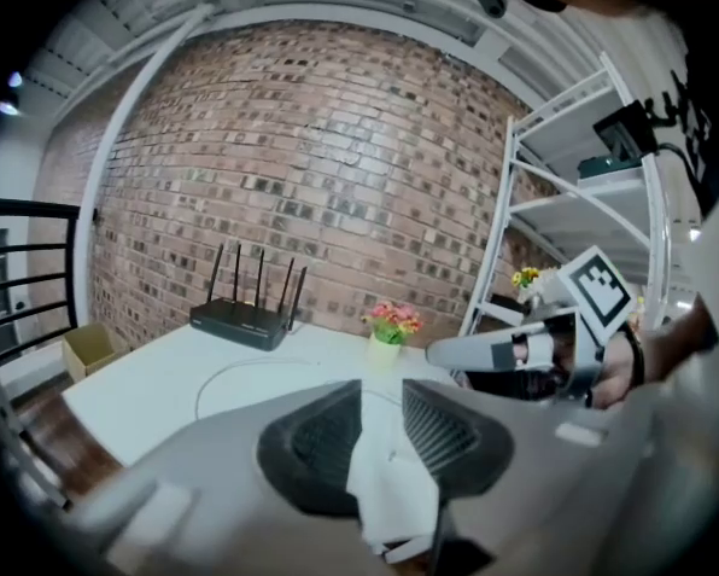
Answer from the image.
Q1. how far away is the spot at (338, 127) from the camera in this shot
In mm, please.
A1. Roughly 562 mm from the viewpoint.

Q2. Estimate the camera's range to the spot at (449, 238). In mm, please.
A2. About 653 mm from the camera.

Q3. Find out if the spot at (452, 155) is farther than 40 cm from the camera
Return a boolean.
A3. true

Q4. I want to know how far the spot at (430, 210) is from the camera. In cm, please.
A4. The depth is 63.3 cm.

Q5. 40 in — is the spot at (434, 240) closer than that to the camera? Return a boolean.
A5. true

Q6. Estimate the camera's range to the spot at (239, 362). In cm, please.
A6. Roughly 34.0 cm from the viewpoint.

